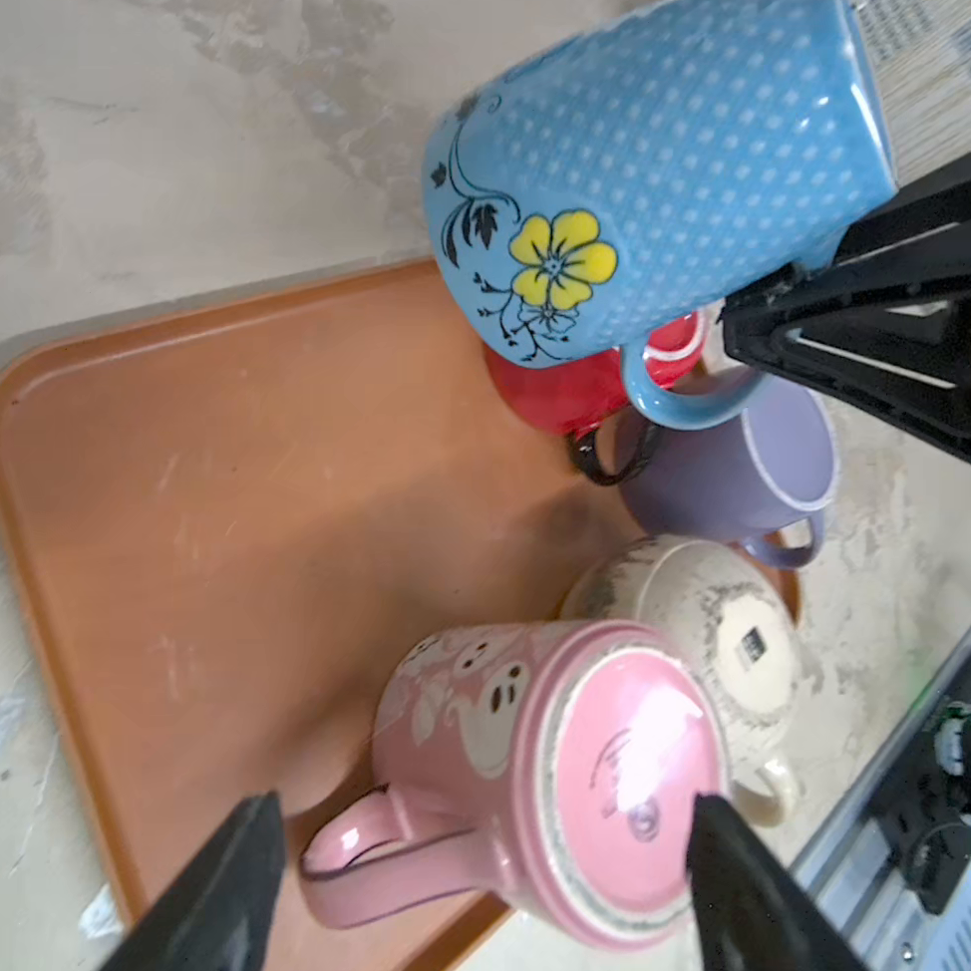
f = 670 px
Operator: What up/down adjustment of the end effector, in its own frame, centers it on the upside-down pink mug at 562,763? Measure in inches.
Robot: 3.6 in down
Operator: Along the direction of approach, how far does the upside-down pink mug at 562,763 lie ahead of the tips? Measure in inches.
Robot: Approximately 2.6 in
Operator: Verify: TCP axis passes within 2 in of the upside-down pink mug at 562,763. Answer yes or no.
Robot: No
